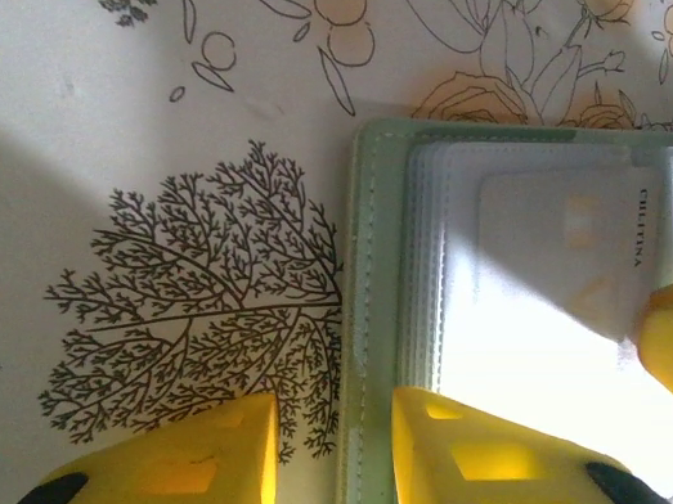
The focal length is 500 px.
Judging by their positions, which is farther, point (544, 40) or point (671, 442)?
point (671, 442)

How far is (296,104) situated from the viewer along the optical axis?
0.09m

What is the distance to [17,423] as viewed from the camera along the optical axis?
7.6 cm

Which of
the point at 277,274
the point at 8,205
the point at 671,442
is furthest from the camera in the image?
the point at 671,442

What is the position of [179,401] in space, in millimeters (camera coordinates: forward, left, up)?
(87, 27, -26)

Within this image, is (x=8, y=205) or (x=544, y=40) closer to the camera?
(x=8, y=205)

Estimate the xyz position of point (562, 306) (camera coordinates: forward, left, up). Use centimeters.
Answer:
(11.2, -5.0, -1.2)

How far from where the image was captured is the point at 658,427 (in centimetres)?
14.6

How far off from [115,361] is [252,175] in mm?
38

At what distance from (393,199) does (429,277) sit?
0.053ft

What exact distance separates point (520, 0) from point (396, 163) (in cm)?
4.8

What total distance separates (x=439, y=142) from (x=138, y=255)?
0.06 m

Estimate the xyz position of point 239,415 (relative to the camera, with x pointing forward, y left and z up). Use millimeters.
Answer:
(82, 16, -27)

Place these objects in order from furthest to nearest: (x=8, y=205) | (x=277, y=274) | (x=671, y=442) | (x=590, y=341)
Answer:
(x=671, y=442) → (x=590, y=341) → (x=277, y=274) → (x=8, y=205)

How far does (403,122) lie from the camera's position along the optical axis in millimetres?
96

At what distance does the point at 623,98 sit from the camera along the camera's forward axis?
0.12 m

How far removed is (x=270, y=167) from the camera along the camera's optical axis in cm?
8.7

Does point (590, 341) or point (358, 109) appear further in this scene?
point (590, 341)

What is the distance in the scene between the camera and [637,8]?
0.12 m

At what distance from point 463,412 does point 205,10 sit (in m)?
0.08

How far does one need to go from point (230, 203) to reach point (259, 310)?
0.02 metres

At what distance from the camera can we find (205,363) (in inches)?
3.47

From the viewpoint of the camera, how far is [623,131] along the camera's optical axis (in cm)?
12.5
